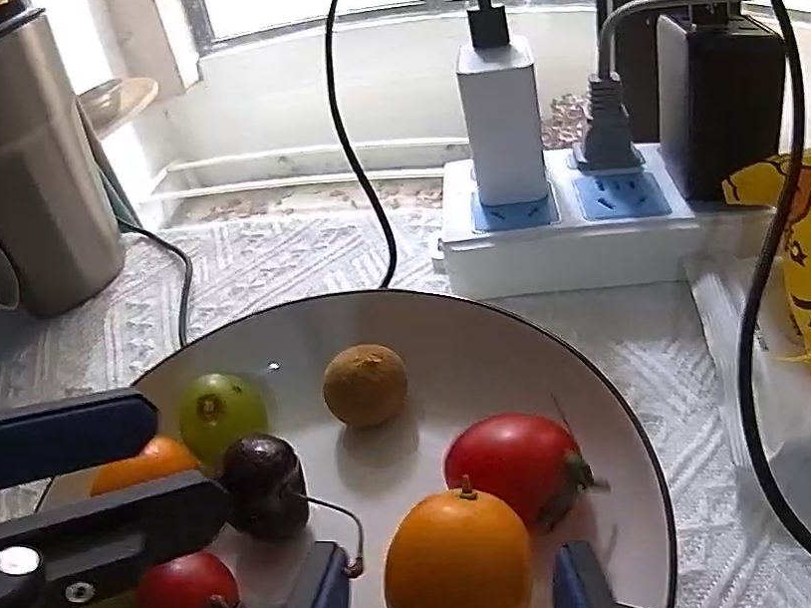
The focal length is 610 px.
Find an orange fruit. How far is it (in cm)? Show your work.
Location: (460, 551)
Edges: (384, 569), (531, 576)
Size in pixels = sqrt((531 - 384)**2 + (576 - 569)**2) = 147 px
Physical size ~ 3.0 cm
Depth = focal length * physical size / size in pixels = 610 * 3.0 / 147 = 12.4 cm
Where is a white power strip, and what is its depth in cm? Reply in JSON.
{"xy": [616, 231], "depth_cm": 20.8}
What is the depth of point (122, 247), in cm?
29.7
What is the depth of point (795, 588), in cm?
13.5
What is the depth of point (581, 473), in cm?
14.4
